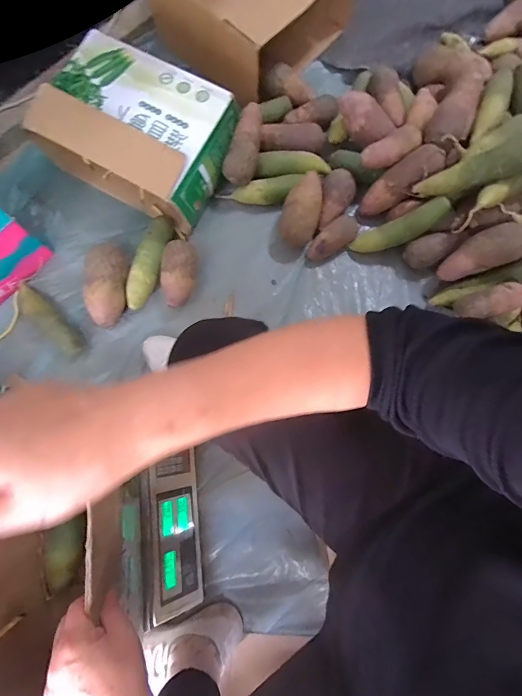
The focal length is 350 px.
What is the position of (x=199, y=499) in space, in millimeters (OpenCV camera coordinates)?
(-120, 296, 689)

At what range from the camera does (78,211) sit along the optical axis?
838 mm

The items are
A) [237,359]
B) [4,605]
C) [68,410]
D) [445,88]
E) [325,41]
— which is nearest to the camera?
[68,410]

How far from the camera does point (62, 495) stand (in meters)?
0.18

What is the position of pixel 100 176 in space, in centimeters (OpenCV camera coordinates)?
(-38.3, -40.9, 84.2)

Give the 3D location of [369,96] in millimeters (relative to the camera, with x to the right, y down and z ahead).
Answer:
(239, -553, 778)

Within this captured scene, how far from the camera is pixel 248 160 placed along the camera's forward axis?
74.0 centimetres

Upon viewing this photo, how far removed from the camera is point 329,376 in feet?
0.75

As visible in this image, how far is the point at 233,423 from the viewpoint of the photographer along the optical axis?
0.21 m

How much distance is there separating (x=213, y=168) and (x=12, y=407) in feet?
2.29

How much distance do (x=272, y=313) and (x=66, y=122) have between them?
22.39 inches

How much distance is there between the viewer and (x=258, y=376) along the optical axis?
0.22 meters

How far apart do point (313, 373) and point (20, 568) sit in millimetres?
551

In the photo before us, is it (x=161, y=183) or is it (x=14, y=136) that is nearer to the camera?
(x=161, y=183)

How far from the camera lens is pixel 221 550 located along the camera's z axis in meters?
0.68

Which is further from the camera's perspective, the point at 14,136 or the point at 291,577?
the point at 14,136

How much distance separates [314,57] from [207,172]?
0.52 m

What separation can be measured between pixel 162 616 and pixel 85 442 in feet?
1.91

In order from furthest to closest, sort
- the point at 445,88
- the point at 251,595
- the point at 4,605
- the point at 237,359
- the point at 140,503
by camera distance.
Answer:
the point at 445,88, the point at 251,595, the point at 140,503, the point at 4,605, the point at 237,359

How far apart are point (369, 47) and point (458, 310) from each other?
2.497 ft

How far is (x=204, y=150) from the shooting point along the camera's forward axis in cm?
71.0

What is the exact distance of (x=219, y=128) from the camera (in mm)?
713
